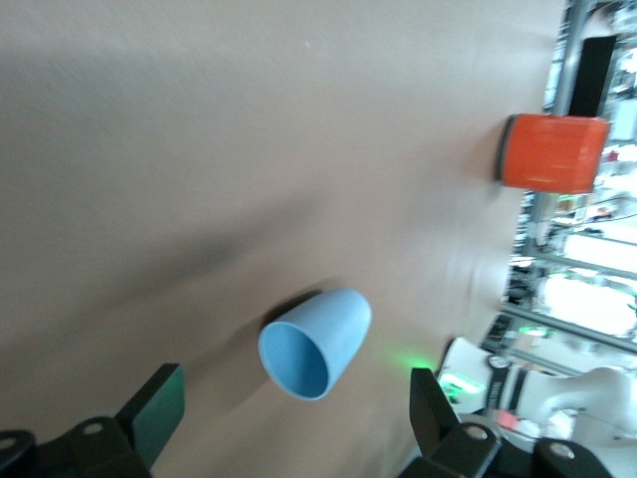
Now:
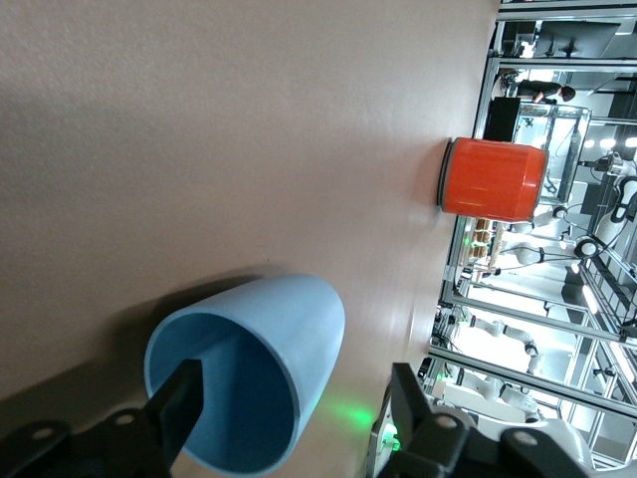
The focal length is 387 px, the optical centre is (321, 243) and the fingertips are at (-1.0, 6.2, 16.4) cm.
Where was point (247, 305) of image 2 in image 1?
[305, 317]
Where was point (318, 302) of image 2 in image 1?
[346, 312]
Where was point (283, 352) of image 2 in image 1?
[322, 345]
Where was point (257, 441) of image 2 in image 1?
[316, 385]
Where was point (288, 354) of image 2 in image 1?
[325, 346]
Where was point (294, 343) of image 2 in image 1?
[328, 338]
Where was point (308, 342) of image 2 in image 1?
[337, 337]
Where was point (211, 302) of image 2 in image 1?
[290, 317]
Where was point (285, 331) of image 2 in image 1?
[324, 331]
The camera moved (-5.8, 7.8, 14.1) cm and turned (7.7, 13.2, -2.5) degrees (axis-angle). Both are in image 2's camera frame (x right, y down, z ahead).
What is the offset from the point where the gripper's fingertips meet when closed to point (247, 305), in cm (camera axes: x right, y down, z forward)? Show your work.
In image 1: (305, 317)
Lens distortion: small
With the camera's turn undone = (305, 317) rotated by (-7.7, -13.2, 2.5) degrees = (206, 374)
Shift in y = 374 - 305 = 69 px
Pixels from centre = 374 - 243 = 131 px
Depth = (focal length · move down - pixels from centre · move ahead) / shift = (387 · 7.8 - 131 · 14.1) / 69 = (3018.6 - 1847.1) / 69 = 1171.5 / 69 = 17.0 cm
Right of the camera = (x - centre x) · depth / focal length = (247 - 321) · 17.0 / 387 = -3.3 cm
Down from the camera = (y - centre y) · depth / focal length = (305 - 243) · 17.0 / 387 = 2.7 cm
Offset = (right, down, depth) - fingertips = (-3.3, 2.7, 17.0) - (-1.0, 6.2, 16.4) = (-2.3, -3.5, 0.6) cm
Between the fingers? no
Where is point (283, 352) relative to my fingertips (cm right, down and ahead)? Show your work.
In image 1: (322, 345)
Lens distortion: small
With the camera's turn undone = (322, 345) rotated by (-7.7, -13.2, 2.5) degrees = (223, 405)
Shift in x = 223 - 283 = -60 px
Pixels from centre = 223 - 321 = -98 px
Depth = (focal length · move right - pixels from centre · move ahead) / shift = (387 · (-5.8) - (-98) · 14.1) / (-60) = (-2244.6 - (-1381.8)) / (-60) = -862.8 / (-60) = 14.4 cm
Right of the camera = (x - centre x) · depth / focal length = (283 - 321) · 14.4 / 387 = -1.4 cm
Down from the camera = (y - centre y) · depth / focal length = (352 - 243) · 14.4 / 387 = 4.1 cm
Offset = (right, down, depth) - fingertips = (-1.4, 4.1, 14.4) - (-1.0, 6.2, 16.4) = (-0.4, -2.1, -2.0) cm
Between the fingers? no
